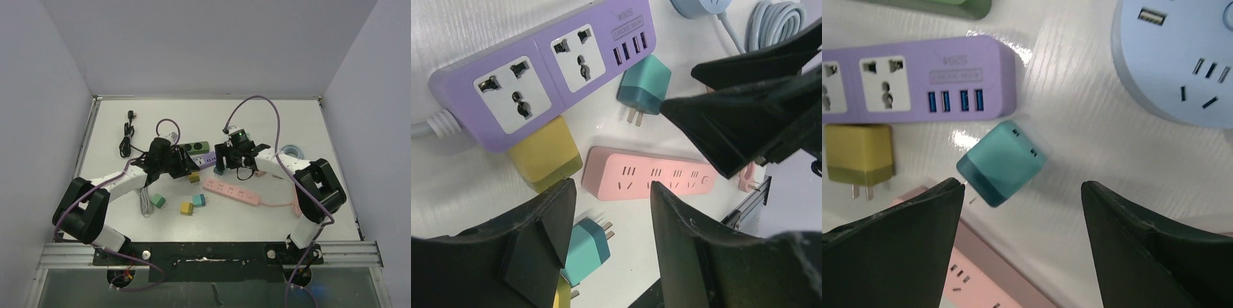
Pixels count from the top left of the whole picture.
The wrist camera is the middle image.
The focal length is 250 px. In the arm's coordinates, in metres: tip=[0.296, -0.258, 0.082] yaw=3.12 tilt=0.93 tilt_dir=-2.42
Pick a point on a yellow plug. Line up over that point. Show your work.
Yellow plug: pixel (542, 157)
Going straight down, the gripper lands at: (567, 163)
Error right in the image ≈ -0.019 m
Error up in the image ≈ 0.009 m
Image right, in the arm's axes = (cos(yaw), sin(yaw)) = (cos(3.12), sin(3.12)) = (-1.000, 0.022)
Image up, in the arm's axes = (-sin(yaw), cos(yaw)) = (-0.022, -1.000)
Move = error right × image right + error up × image up = -0.019 × (-1.000, 0.022) + 0.009 × (-0.022, -1.000) = (0.019, -0.009) m
Target = tip + move = (0.296, -0.258) + (0.019, -0.009) = (0.315, -0.267) m
Length of the move = √(0.019² + (-0.009)²) = 0.021 m
Lined up to begin with (within 0.02 m)? 0.021 ≥ 0.02, so no
